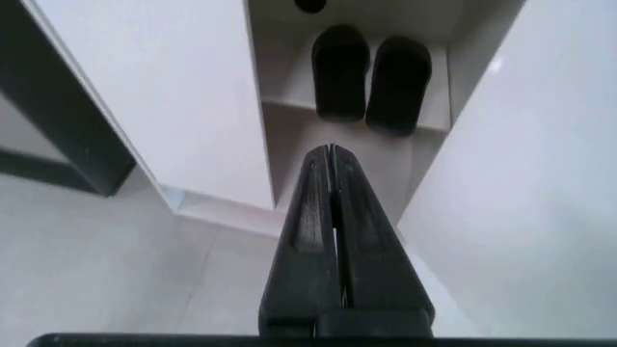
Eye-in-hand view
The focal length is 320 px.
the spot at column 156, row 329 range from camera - 64.4 centimeters
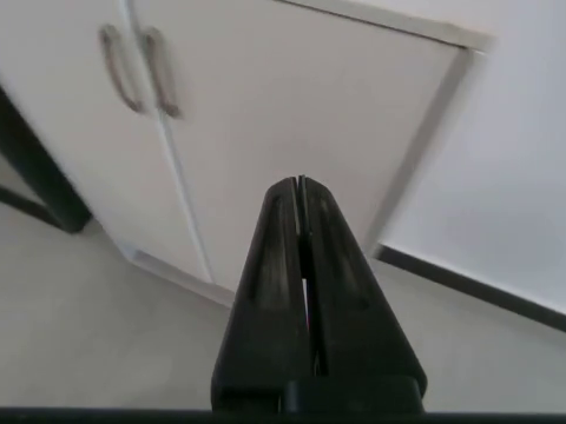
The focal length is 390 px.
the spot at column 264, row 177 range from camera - 49.0 centimeters
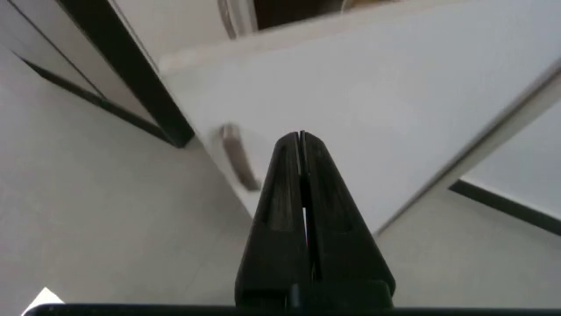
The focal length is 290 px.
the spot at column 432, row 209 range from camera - 81.1 centimeters
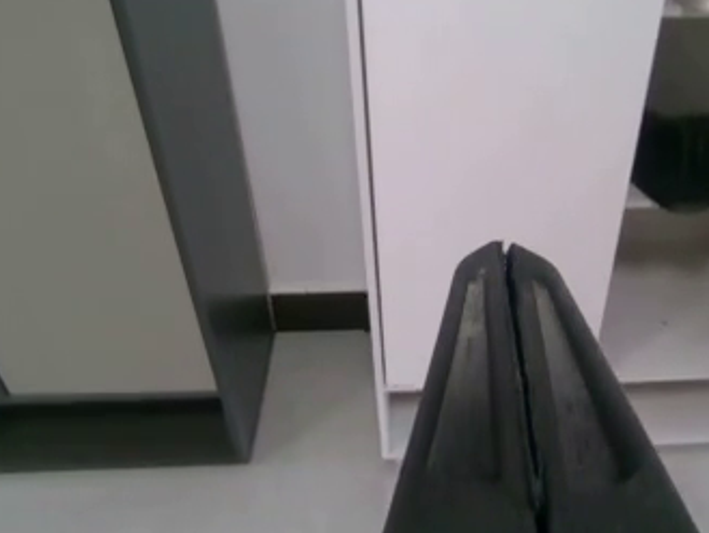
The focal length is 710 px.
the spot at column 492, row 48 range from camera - 56.4 centimeters
